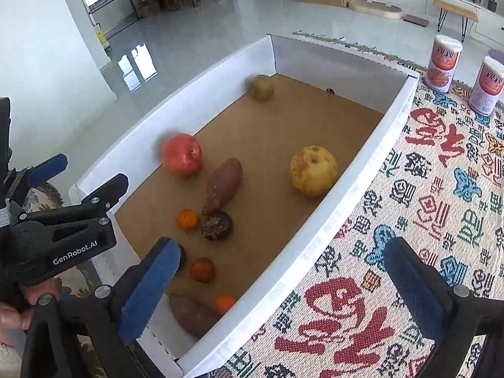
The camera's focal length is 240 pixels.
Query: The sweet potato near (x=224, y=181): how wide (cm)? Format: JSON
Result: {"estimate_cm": 4}
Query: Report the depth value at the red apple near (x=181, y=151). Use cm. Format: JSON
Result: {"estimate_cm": 33}
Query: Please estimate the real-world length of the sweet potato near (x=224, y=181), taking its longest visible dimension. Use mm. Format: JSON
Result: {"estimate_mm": 80}
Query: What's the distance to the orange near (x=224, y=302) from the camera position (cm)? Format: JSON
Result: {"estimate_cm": 22}
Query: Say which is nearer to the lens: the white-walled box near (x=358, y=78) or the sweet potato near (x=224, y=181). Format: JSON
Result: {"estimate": "sweet potato"}
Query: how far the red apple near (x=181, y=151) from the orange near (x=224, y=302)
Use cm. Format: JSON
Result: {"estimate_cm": 21}
